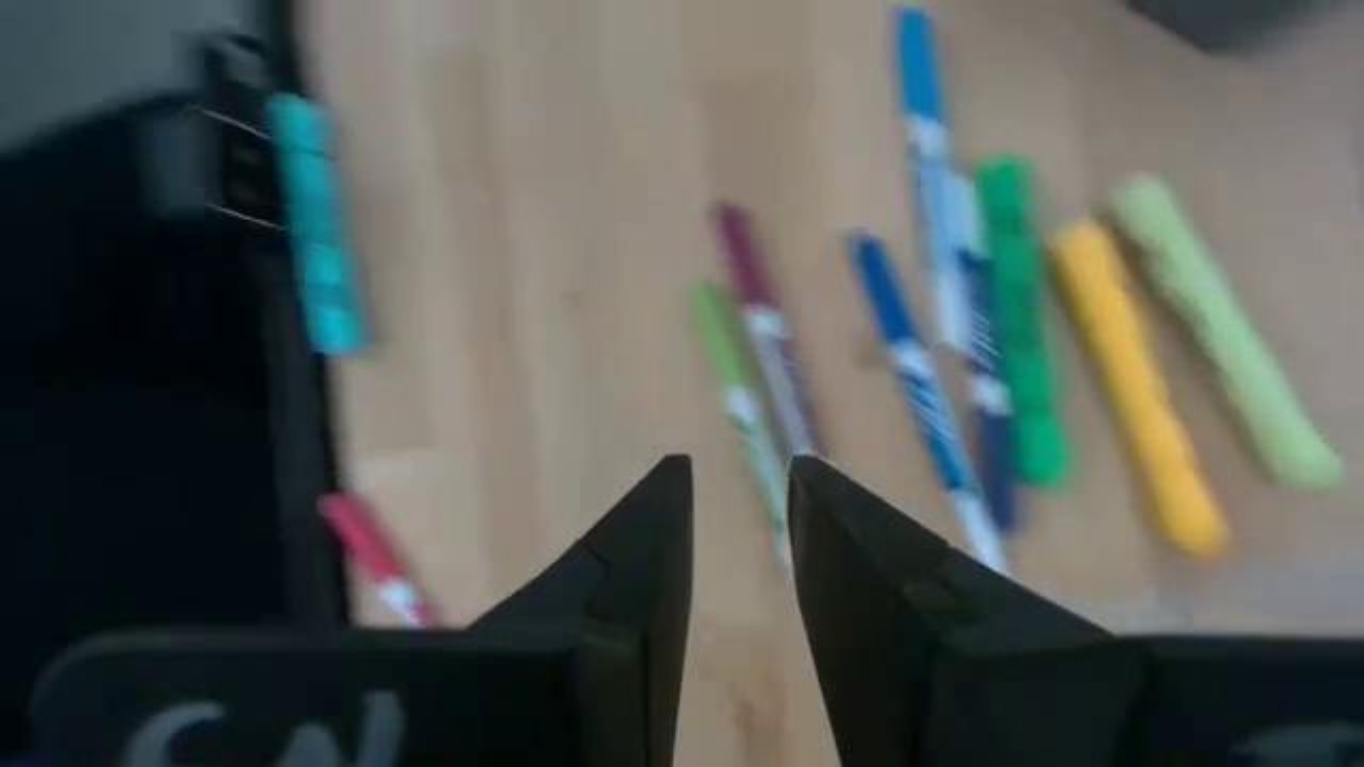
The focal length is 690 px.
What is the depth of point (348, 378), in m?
0.31
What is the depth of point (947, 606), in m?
0.06
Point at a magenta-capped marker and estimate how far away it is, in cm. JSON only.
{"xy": [764, 322], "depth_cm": 27.3}
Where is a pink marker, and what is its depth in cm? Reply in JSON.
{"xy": [348, 514], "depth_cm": 29.3}
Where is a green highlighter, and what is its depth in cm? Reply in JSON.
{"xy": [1301, 459], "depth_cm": 23.0}
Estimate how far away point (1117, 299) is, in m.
0.24
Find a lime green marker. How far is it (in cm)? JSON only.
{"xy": [712, 307], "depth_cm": 27.8}
